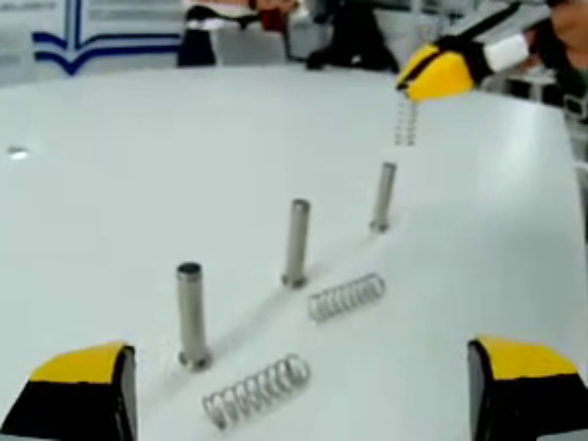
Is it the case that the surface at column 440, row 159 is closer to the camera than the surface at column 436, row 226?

no

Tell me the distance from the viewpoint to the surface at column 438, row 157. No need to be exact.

I'd say 59cm.

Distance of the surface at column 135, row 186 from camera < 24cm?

no

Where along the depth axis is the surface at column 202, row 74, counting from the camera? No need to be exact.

Roughly 120cm from the viewpoint.

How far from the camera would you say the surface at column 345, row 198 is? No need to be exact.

42cm, roughly.

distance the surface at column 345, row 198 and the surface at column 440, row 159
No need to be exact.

They're about 24cm apart.

